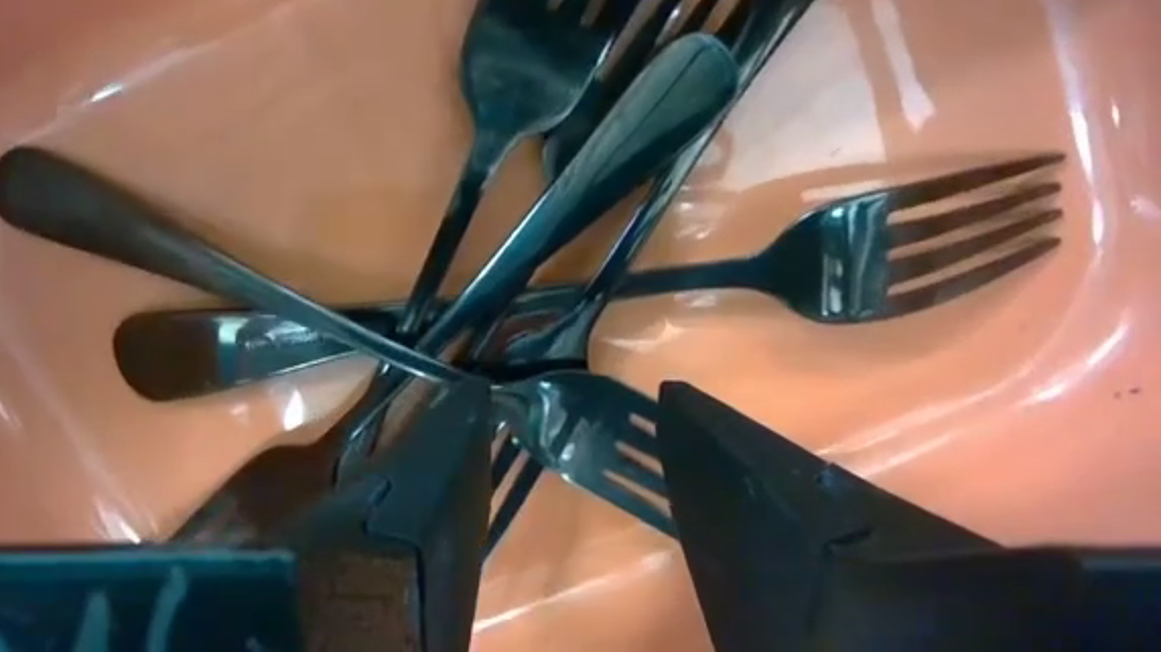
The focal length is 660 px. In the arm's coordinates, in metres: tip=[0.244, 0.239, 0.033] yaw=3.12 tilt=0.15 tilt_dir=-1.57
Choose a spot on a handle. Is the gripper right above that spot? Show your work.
Handle: pixel (53, 198)
Going straight down, the gripper lands at: (567, 360)
Error right in the image ≈ -0.106 m
Error up in the image ≈ 0.033 m
Image right, in the arm's axes = (cos(yaw), sin(yaw)) = (cos(3.12), sin(3.12)) = (-1.000, 0.022)
Image up, in the arm's axes = (-sin(yaw), cos(yaw)) = (-0.022, -1.000)
Move = error right · image right + error up · image up = -0.106 · (-1.000, 0.022) + 0.033 · (-0.022, -1.000) = (0.105, -0.035) m
Goal = tip + move = (0.244, 0.239) + (0.105, -0.035) = (0.349, 0.204) m
Length of the move = √(0.105² + (-0.035)²) = 0.111 m
Lined up (within 0.02 m)? 0.111 ≥ 0.02, so no
